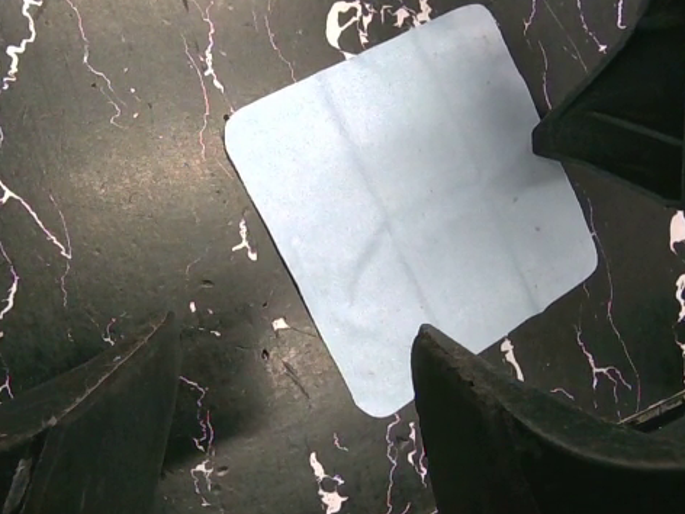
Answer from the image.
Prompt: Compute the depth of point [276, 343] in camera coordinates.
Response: Around 22 centimetres

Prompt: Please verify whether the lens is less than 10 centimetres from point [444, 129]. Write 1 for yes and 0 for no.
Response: 0

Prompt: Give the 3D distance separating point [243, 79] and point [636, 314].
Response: Around 21 centimetres

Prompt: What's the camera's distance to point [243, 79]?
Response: Around 22 centimetres

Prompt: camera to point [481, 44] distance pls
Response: Around 26 centimetres

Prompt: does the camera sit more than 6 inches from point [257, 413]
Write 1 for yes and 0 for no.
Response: 1

